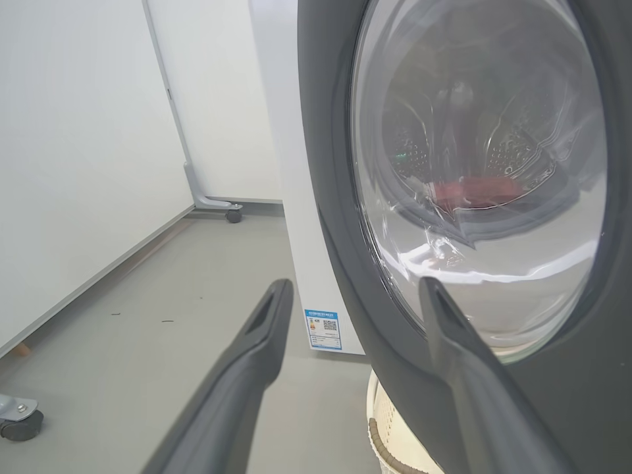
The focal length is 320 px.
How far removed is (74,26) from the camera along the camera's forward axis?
29.58 inches

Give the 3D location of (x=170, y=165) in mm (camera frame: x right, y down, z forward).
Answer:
(-479, -235, 1107)

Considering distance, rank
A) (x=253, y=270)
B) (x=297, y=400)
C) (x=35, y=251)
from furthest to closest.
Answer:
(x=253, y=270) → (x=35, y=251) → (x=297, y=400)

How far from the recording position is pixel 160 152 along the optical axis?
1.057 metres

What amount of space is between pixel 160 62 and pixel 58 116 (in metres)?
0.367

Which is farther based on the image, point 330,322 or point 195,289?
point 195,289

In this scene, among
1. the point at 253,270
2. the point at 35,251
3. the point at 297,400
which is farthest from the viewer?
the point at 253,270

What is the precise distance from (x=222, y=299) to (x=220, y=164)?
50.9 cm

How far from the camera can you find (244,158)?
1.108 meters

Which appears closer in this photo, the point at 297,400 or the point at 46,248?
the point at 297,400

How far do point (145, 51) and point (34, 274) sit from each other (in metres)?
0.659

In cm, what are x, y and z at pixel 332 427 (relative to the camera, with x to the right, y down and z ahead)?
(2.8, 31.6, 53.2)

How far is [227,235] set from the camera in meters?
1.162

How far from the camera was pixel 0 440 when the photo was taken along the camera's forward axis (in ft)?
1.933

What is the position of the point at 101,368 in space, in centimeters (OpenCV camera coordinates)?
(-44.9, 27.9, 71.1)

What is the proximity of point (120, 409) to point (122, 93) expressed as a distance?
776mm

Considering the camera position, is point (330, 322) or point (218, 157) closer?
point (330, 322)

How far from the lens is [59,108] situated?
2.487ft

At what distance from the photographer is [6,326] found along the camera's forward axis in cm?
71.4

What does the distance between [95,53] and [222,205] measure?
0.575 metres

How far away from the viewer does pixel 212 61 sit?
95.3cm

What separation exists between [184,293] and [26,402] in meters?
0.375

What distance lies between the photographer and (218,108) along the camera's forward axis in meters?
1.029
